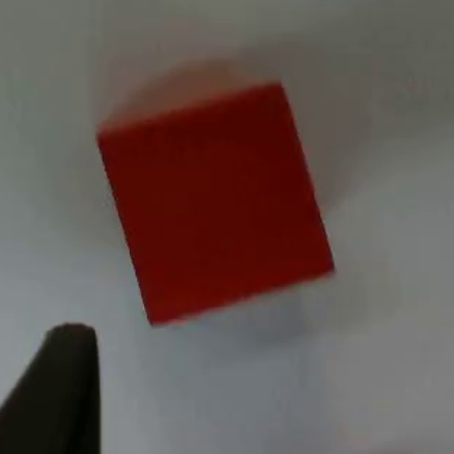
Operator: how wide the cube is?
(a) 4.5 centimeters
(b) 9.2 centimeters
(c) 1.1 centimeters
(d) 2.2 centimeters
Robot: (a) 4.5 centimeters
